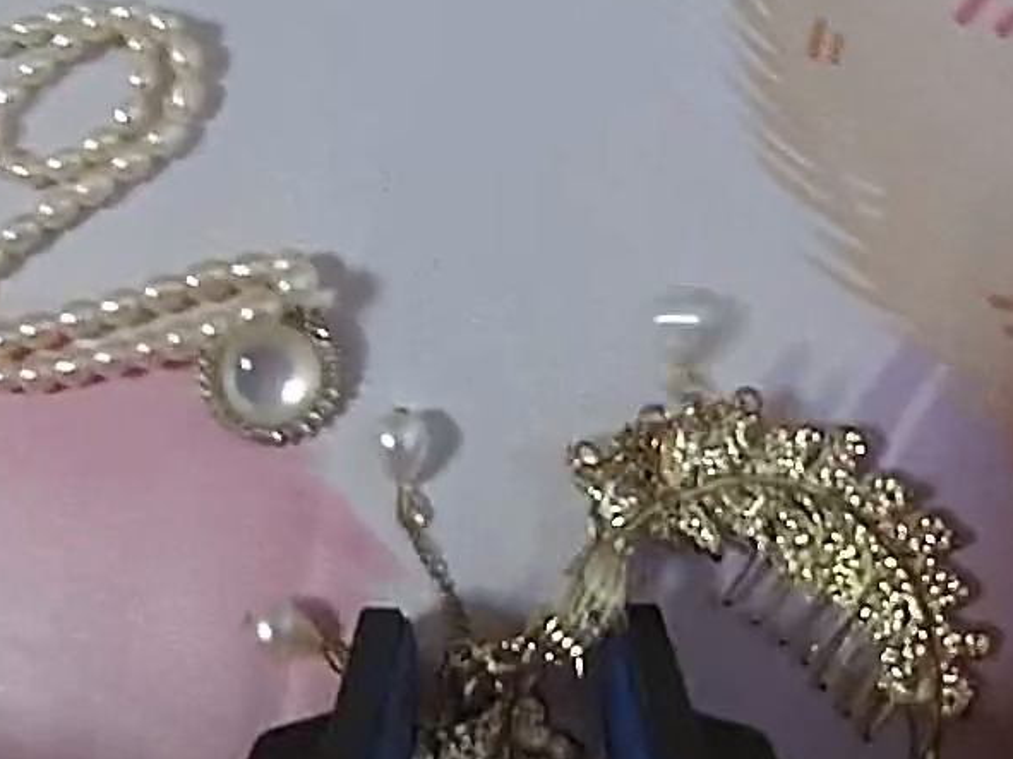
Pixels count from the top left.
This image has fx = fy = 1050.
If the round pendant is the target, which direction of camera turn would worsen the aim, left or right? right
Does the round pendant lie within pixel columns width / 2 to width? no
